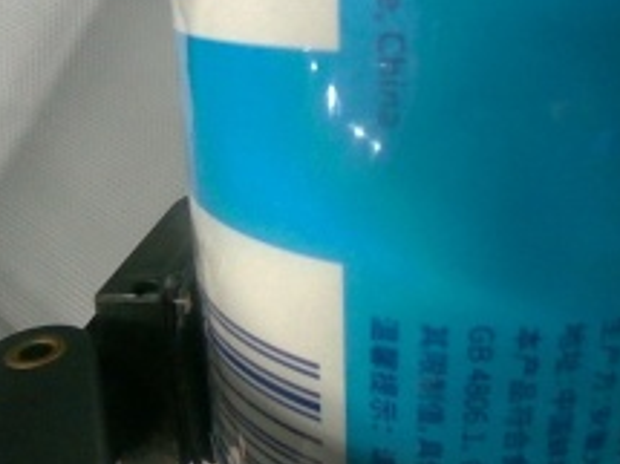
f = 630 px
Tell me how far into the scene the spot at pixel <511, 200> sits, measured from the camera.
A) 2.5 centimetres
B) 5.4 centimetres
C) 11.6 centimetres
B
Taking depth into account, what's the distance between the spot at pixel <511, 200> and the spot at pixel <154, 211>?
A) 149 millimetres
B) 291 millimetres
B
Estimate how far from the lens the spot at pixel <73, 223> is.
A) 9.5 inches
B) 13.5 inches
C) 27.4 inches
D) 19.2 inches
B
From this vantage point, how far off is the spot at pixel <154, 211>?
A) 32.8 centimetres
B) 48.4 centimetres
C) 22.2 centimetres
A
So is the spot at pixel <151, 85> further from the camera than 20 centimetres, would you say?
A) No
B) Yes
B
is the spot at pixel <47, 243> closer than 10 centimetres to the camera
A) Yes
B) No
B
